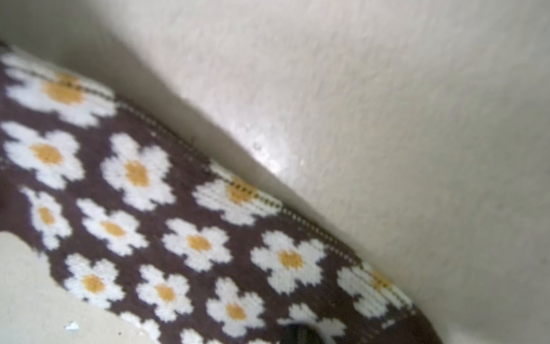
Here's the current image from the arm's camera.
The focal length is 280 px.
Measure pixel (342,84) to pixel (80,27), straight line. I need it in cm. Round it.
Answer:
Around 7 cm, point to point.
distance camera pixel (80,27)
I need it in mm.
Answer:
Roughly 76 mm.
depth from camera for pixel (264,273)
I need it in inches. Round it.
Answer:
3 in from the camera.
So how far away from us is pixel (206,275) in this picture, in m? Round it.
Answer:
Estimated at 0.09 m.
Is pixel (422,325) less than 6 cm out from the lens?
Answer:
No.
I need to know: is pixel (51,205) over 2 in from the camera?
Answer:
Yes.
